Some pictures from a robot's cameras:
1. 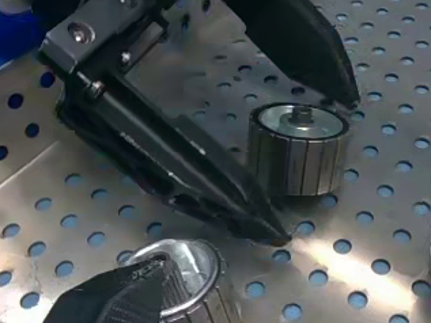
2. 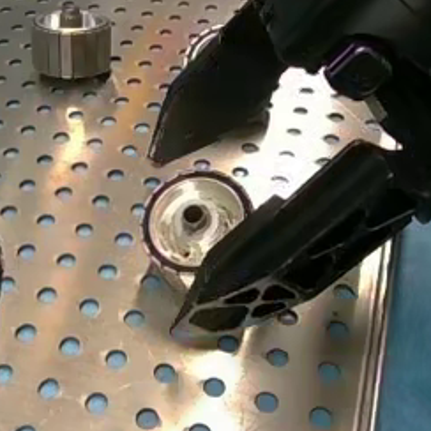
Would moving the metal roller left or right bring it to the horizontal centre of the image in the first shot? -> Left
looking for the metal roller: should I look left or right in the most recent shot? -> Left
